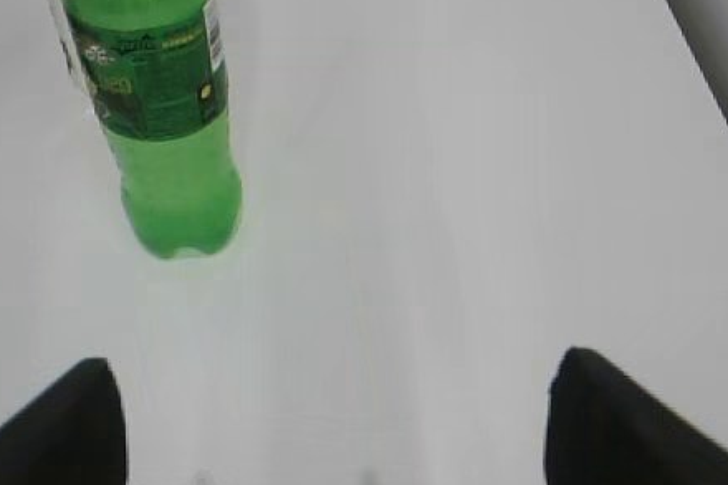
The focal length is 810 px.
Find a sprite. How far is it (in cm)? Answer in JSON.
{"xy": [149, 81], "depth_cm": 30.2}
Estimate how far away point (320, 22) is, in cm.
54.4
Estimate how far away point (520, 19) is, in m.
0.539
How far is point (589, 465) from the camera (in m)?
0.104
